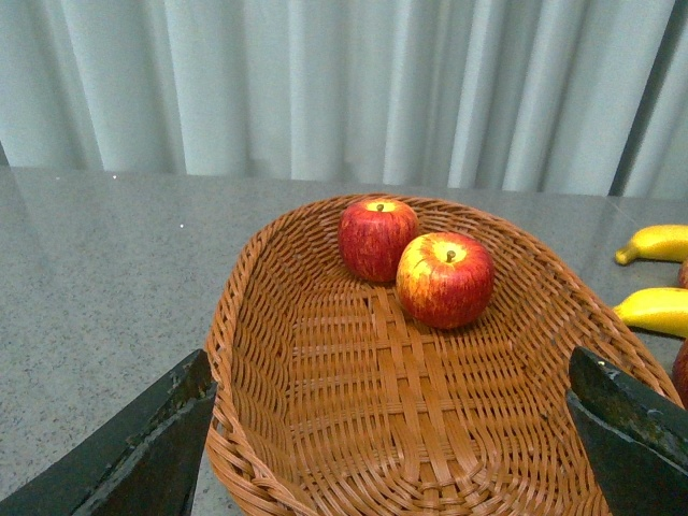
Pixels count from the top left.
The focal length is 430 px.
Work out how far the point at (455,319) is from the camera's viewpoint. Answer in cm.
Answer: 30.3cm
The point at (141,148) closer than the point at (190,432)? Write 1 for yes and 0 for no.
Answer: 0
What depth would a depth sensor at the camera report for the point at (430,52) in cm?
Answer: 58.1cm
